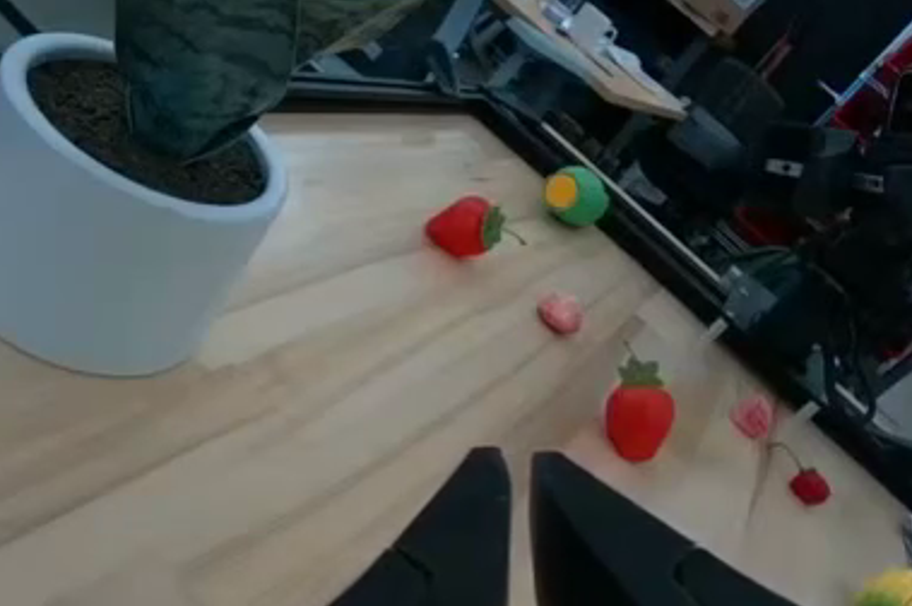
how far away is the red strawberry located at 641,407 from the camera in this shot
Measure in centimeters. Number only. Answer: 44
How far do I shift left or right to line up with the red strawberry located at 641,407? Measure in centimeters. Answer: 10 to the right
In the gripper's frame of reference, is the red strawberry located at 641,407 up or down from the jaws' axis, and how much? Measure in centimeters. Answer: 12 down
